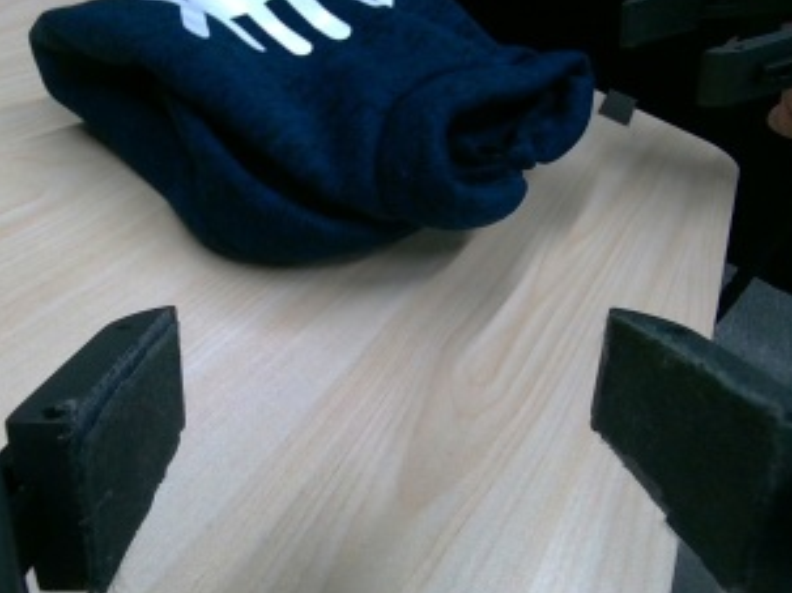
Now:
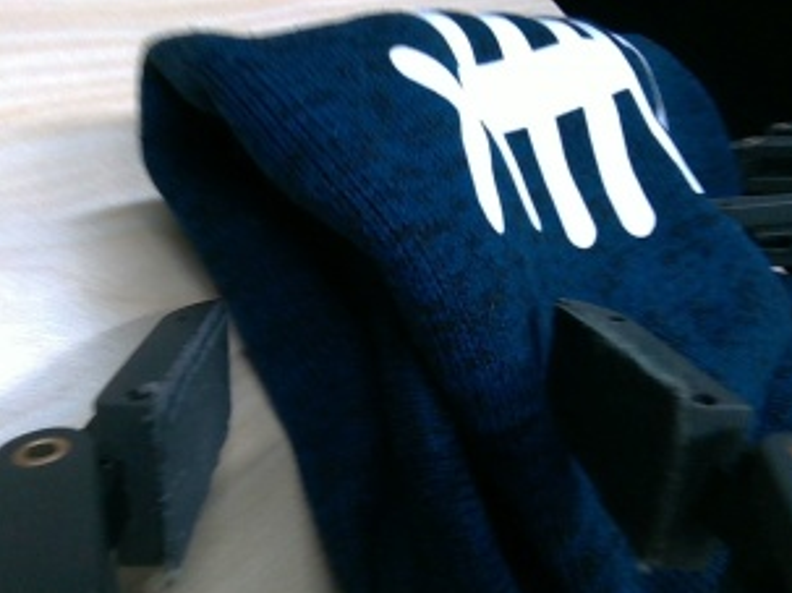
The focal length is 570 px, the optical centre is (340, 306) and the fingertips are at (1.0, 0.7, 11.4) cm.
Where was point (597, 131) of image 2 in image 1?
[300, 3]
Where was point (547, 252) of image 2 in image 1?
[275, 61]
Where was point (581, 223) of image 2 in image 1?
[300, 44]
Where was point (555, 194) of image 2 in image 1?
[276, 36]
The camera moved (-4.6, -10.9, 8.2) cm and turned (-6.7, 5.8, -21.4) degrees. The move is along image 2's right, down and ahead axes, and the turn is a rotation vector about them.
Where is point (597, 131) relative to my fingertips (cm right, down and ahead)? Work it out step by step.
Match in image 1: (300, 3)
Lens distortion: small
Corrected for the turn = (300, 3) rotated by (6.7, -5.8, 21.4) degrees = (373, -92)
Disparity in x = 373 - 597 = -224 px
Pixels from centre = 373 - 340 = 33 px
Depth = (focal length × move right - pixels from centre × move ahead) / disparity = (570 × (-4.6) - 33 × 8.2) / (-224) = (-2622 - 270.6) / (-224) = -2892.6 / (-224) = 12.9 cm
Right of the camera = (x - centre x) × depth / focal length = (597 - 340) × 12.9 / 570 = 5.8 cm
Down from the camera = (y - centre y) × depth / focal length = (131 - 306) × 12.9 / 570 = -4.0 cm
Offset = (right, down, depth) - fingertips = (5.8, -4.0, 12.9) - (1.0, 0.7, 11.4) = (4.8, -4.7, 1.5) cm
Would the fingertips close on that exact spot? no
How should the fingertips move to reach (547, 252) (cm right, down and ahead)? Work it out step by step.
Match in image 1: (275, 61)
Lens distortion: small
Corrected for the turn = (275, 61) rotated by (6.7, -5.8, 21.4) degrees = (325, -42)
Disparity in y = -42 - 252 = -294 px
Pixels from centre = -42 - 306 = -348 px
Depth = (focal length × move down - pixels from centre × move ahead) / disparity = (570 × (-10.9) - (-348) × 8.2) / (-294) = (-6213 - (-2853.6)) / (-294) = -3359.4 / (-294) = 11.4 cm
Right of the camera = (x - centre x) × depth / focal length = (547 - 340) × 11.4 / 570 = 4.1 cm
Down from the camera = (y - centre y) × depth / focal length = (252 - 306) × 11.4 / 570 = -1.1 cm
Offset = (right, down, depth) - fingertips = (4.1, -1.1, 11.4) - (1.0, 0.7, 11.4) = (3.1, -1.8, 0.0) cm
Would the fingertips close on that exact spot? maybe
